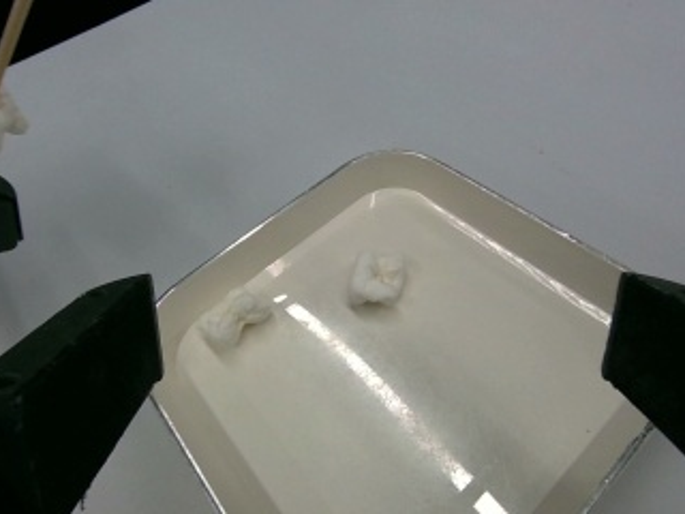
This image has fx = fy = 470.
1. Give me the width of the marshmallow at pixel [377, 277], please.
~0.8 inches.
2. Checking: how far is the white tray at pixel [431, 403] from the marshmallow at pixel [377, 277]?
~1.9 inches.
